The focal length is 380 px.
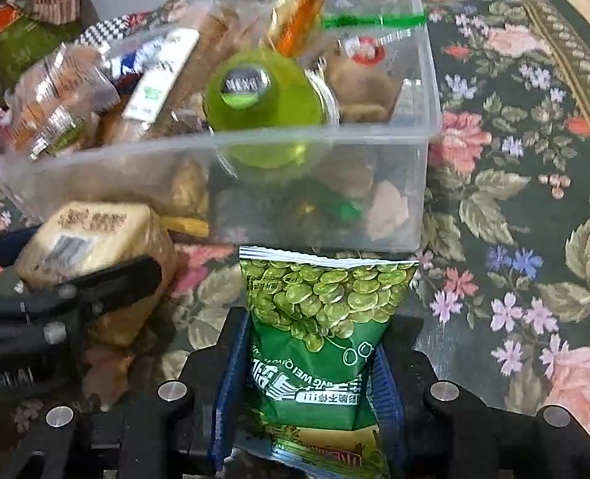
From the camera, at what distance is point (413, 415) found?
71 mm

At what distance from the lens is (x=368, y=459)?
0.318ft

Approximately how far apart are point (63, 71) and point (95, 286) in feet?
0.41

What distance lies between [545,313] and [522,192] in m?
0.07

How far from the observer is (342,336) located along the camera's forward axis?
102mm

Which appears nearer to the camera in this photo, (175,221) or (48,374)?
(48,374)

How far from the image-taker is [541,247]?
0.14m

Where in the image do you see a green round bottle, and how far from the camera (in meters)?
(260, 104), 0.129 meters

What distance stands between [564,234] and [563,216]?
1.2cm

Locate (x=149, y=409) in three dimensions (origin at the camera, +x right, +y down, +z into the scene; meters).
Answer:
(-0.031, 0.036, 0.070)

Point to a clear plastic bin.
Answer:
(315,202)

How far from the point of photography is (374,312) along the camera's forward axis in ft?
0.34

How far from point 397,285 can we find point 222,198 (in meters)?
0.09

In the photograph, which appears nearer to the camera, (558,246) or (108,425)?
(108,425)

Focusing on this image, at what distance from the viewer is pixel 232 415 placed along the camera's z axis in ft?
0.27

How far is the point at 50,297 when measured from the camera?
0.359 feet

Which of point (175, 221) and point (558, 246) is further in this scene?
point (175, 221)

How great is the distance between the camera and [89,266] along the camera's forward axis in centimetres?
15.2

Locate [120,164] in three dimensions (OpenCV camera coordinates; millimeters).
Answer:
(-77, -33, 154)

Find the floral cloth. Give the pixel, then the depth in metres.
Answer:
(562, 251), 0.140 metres
